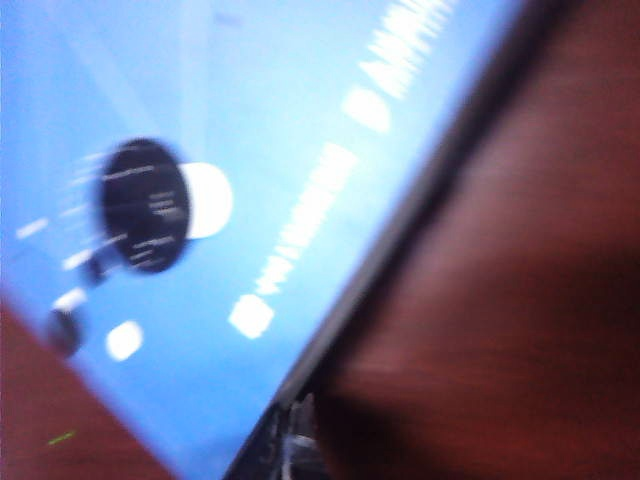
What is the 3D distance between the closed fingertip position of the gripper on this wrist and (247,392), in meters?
0.027

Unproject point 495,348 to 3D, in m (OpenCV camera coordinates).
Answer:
(0.036, 0.023, 0.097)

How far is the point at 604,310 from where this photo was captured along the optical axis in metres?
0.089

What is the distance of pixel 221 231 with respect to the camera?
0.394 feet

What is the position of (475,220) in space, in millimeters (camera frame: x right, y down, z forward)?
(32, -4, 97)

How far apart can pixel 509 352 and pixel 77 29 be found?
144 millimetres

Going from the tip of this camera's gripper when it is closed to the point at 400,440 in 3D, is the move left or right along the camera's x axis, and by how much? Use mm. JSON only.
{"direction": "right", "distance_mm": 26}

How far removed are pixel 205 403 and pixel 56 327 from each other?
63mm

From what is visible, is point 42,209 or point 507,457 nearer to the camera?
point 507,457

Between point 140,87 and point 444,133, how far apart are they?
0.274 ft

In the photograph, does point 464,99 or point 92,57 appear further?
point 92,57

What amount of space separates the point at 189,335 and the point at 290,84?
0.073 meters

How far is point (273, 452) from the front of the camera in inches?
3.17

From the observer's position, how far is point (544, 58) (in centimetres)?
9.0

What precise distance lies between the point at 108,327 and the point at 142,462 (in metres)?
0.043

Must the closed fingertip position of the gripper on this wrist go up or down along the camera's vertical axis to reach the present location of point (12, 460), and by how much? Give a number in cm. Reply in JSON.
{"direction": "down", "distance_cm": 4.6}

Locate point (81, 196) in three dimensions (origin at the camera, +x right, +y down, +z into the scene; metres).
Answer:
(-0.074, -0.013, 0.139)

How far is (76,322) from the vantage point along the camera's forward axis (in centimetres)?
14.7

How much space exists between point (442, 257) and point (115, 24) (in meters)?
0.108

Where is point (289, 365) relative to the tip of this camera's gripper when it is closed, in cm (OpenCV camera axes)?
(0.0, -0.5, 1.9)

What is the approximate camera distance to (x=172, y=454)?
136mm

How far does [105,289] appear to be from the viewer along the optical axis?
0.458 feet

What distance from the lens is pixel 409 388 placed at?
10.5 centimetres

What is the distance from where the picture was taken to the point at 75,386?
0.496ft

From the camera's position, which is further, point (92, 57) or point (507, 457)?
point (92, 57)
